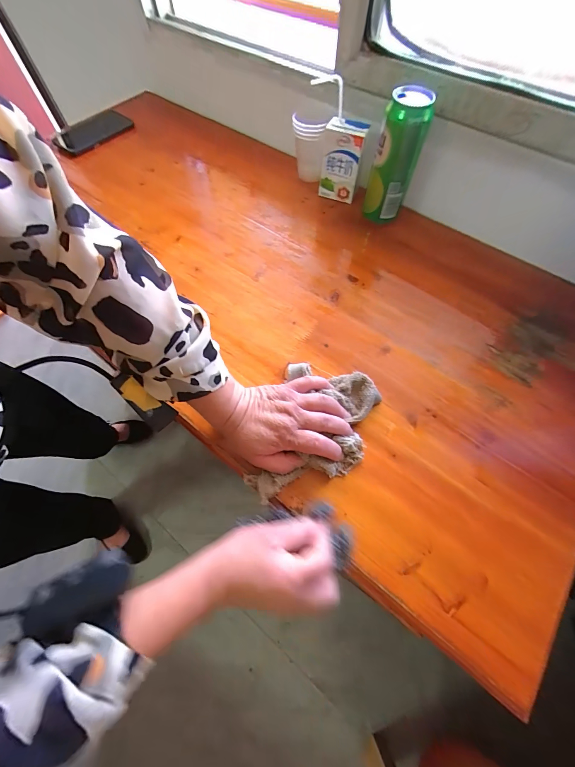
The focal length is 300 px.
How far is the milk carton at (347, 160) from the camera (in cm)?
54.6
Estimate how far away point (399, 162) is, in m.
0.45
